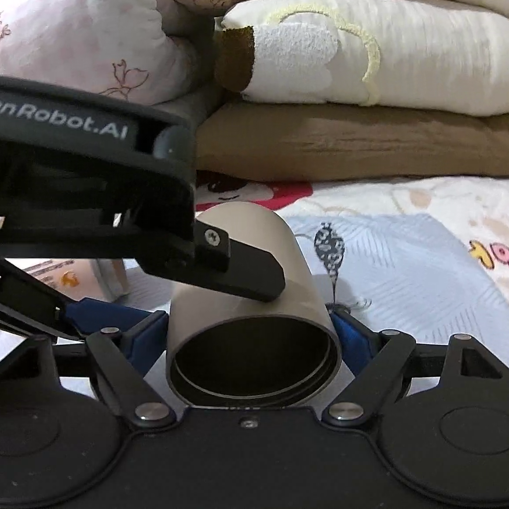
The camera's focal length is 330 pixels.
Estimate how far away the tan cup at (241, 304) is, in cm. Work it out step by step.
Actual size: about 5.9 cm
Opposite edges: (171, 304), (324, 304)
Size in the image = 324 - 171 = 153 px
Depth = focal length * actual size / size in the image = 330 * 5.9 / 153 = 12.7 cm
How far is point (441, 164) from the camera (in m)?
0.376
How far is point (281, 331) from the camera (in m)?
0.137
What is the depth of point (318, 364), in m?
0.124
